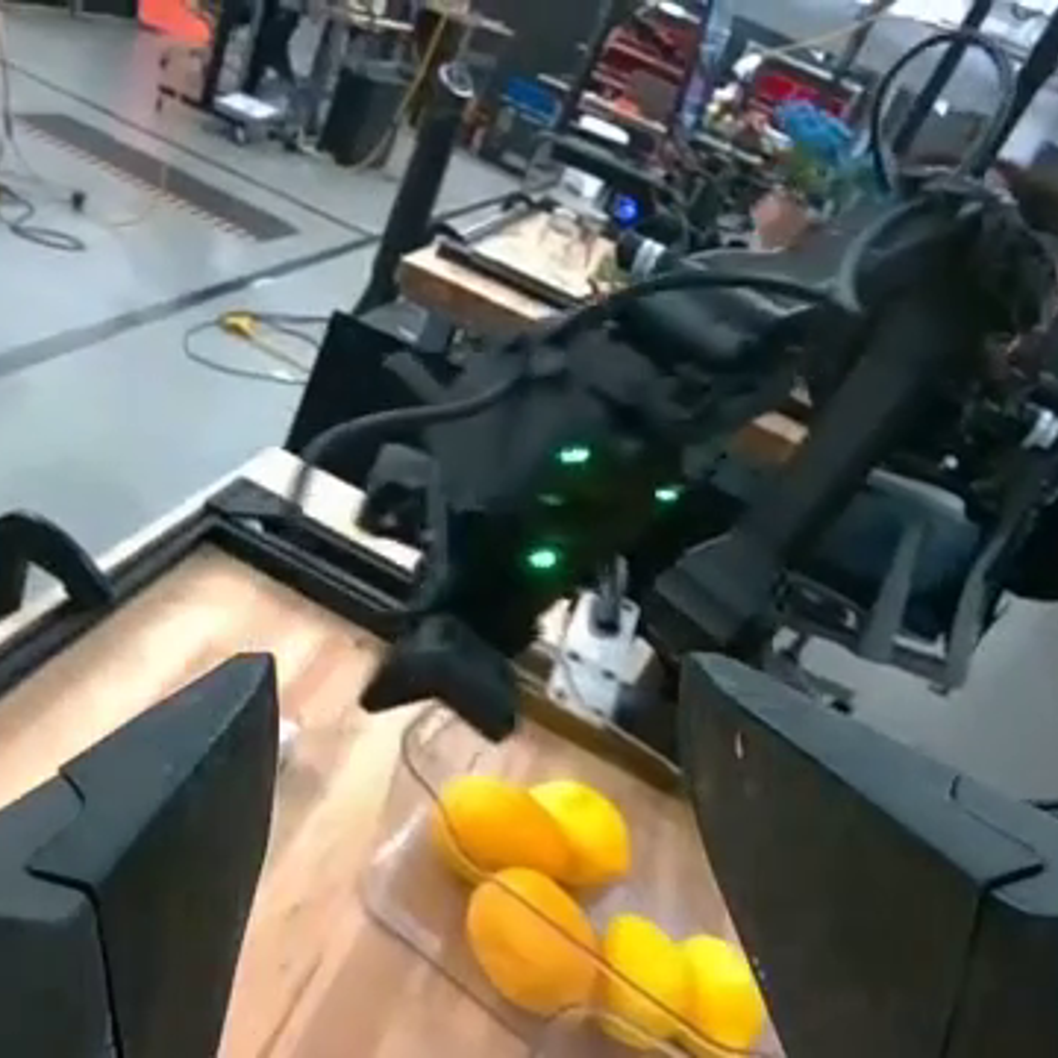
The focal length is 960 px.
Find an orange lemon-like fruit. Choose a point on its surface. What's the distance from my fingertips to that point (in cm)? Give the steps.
Where the fingertips would meet: at (491, 703), depth ≈ 11.0 cm
Orange lemon-like fruit: at (530, 930), depth ≈ 47.4 cm
Forward = object depth − fingertip depth = 47.4 − 11.0 = 36.4 cm
Right of the fingertips ≈ 5.4 cm
Down from the fingertips ≈ 17.7 cm
Straight-line distance = √(forward² + right² + down²) = √(36.4² + 5.4² + 17.7²) = 40.8 cm
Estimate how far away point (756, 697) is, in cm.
9.1
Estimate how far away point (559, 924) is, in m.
0.473
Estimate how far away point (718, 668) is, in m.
0.101
